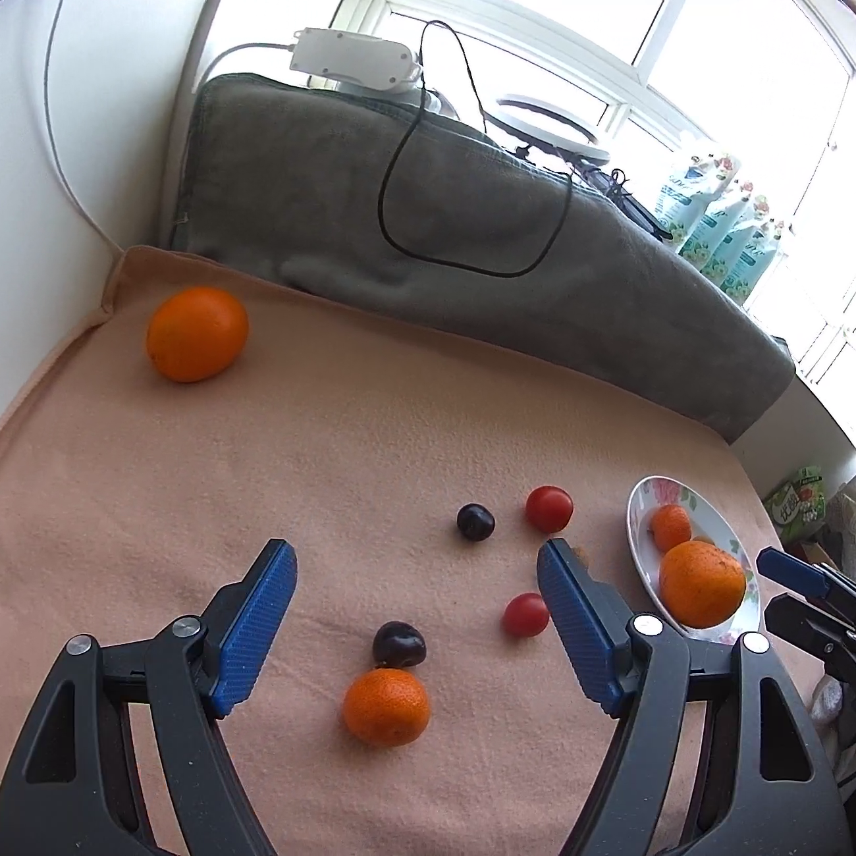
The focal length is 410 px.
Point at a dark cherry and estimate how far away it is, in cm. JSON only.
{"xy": [398, 646], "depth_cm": 16.6}
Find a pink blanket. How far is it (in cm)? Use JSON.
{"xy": [123, 494], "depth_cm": 17.6}
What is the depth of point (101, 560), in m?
0.15
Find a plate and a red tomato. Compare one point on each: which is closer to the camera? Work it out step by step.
Plate: at (654, 492), depth ≈ 31.6 cm
Red tomato: at (548, 506), depth ≈ 26.1 cm
Compare the depths: 26.1 < 31.6
Closer to the camera: red tomato
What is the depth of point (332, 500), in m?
0.23
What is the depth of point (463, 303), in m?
0.35
